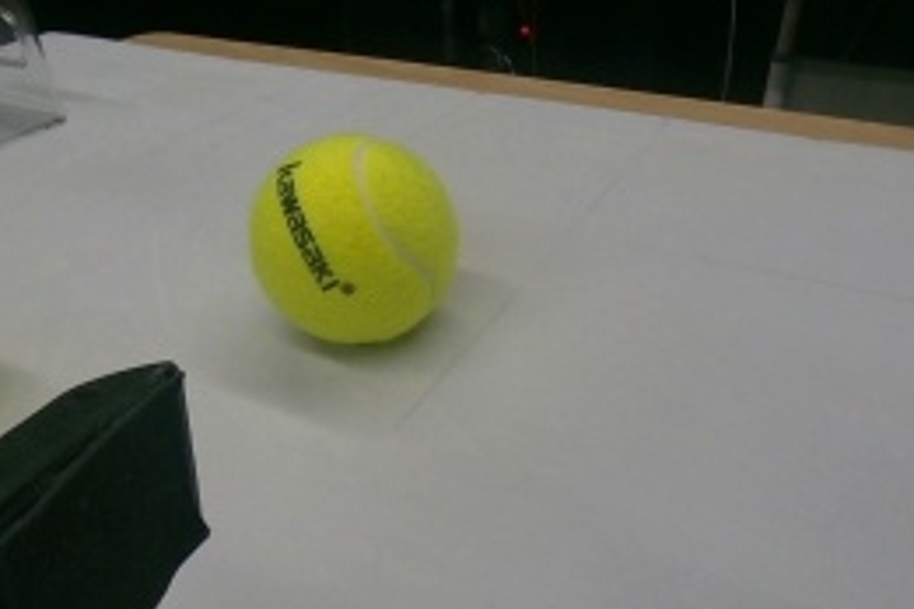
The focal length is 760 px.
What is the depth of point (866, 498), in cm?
19.8
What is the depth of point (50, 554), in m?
0.063
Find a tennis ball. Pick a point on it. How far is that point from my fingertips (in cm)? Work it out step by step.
Where the fingertips would meet: pixel (563, 411), depth: about 11.2 cm
Tennis ball: pixel (351, 211), depth: about 21.2 cm
Forward = object depth - fingertip depth = 21.2 - 11.2 = 10.0 cm
Right of the fingertips: about -5.1 cm
Down from the fingertips: about -5.0 cm
Straight-line distance = sqrt(forward^2 + right^2 + down^2) = sqrt(10.0^2 + (-5.1)^2 + (-5.0)^2) = 12.3 cm
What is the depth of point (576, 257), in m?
0.299
